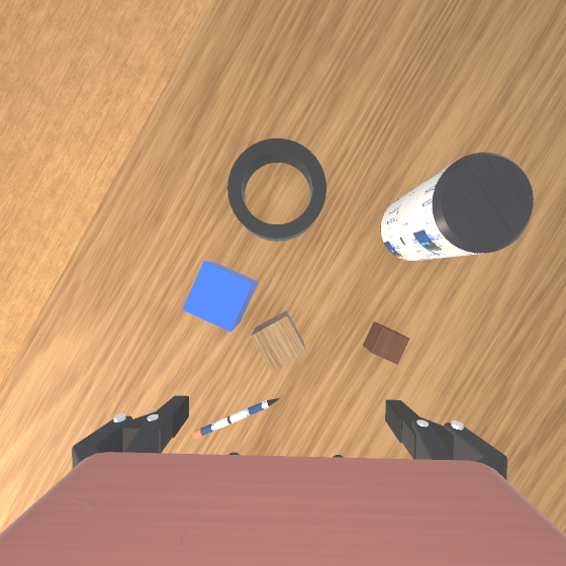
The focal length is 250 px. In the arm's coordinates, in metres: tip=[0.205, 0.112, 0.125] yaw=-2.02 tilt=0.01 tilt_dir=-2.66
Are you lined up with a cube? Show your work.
Cube: pixel (278, 341)
Spot straight below the gripper: (285, 347)
Offset right in the picture ≈ -0.008 m
Offset up in the picture ≈ 0.006 m
Picture right, in the arm's axes = (cos(yaw), sin(yaw)) = (cos(-2.02), sin(-2.02)) = (-0.434, -0.901)
Picture up, in the arm's axes = (-sin(yaw), cos(yaw)) = (0.901, -0.434)
Move = offset right × picture right + offset up × picture up = -0.008 × (-0.434, -0.901) + 0.006 × (0.901, -0.434) = (0.009, 0.005) m
New position = tip + move = (0.205, 0.112) + (0.009, 0.005) = (0.214, 0.117) m
Length of the move = √(0.009² + 0.005²) = 0.010 m
Lined up (within 0.02 m)? 0.010 < 0.02, so yes
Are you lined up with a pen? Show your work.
Pen: pixel (233, 417)
Spot straight below the gripper: (285, 347)
Offset right in the picture ≈ -0.059 m
Offset up in the picture ≈ -0.093 m
Picture right, in the arm's axes = (cos(yaw), sin(yaw)) = (cos(-2.02), sin(-2.02)) = (-0.434, -0.901)
Picture up, in the arm's axes = (-sin(yaw), cos(yaw)) = (0.901, -0.434)
Move = offset right × picture right + offset up × picture up = -0.059 × (-0.434, -0.901) + (-0.093) × (0.901, -0.434) = (-0.058, 0.094) m
New position = tip + move = (0.205, 0.112) + (-0.058, 0.094) = (0.147, 0.206) m
Length of the move = √((-0.058)² + 0.094²) = 0.110 m
Lined up (within 0.02 m)? 0.110 ≥ 0.02, so no
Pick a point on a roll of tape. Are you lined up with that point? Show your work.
Roll of tape: pixel (270, 156)
Spot straight below the gripper: (285, 347)
Offset right in the picture ≈ -0.019 m
Offset up in the picture ≈ 0.202 m
Picture right, in the arm's axes = (cos(yaw), sin(yaw)) = (cos(-2.02), sin(-2.02)) = (-0.434, -0.901)
Picture up, in the arm's axes = (-sin(yaw), cos(yaw)) = (0.901, -0.434)
Move = offset right × picture right + offset up × picture up = -0.019 × (-0.434, -0.901) + 0.202 × (0.901, -0.434) = (0.190, -0.071) m
New position = tip + move = (0.205, 0.112) + (0.190, -0.071) = (0.395, 0.041) m
Length of the move = √(0.190² + (-0.071)²) = 0.203 m
Lined up (within 0.02 m)? 0.203 ≥ 0.02, so no
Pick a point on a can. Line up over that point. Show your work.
Can: pixel (461, 210)
Spot straight below the gripper: (285, 347)
Offset right in the picture ≈ 0.126 m
Offset up in the picture ≈ 0.122 m
Picture right, in the arm's axes = (cos(yaw), sin(yaw)) = (cos(-2.02), sin(-2.02)) = (-0.434, -0.901)
Picture up, in the arm's axes = (-sin(yaw), cos(yaw)) = (0.901, -0.434)
Move = offset right × picture right + offset up × picture up = 0.126 × (-0.434, -0.901) + 0.122 × (0.901, -0.434) = (0.055, -0.166) m
New position = tip + move = (0.205, 0.112) + (0.055, -0.166) = (0.260, -0.054) m
Length of the move = √(0.055² + (-0.166)²) = 0.175 m
Lined up to begin with (within 0.02 m)? 0.175 ≥ 0.02, so no
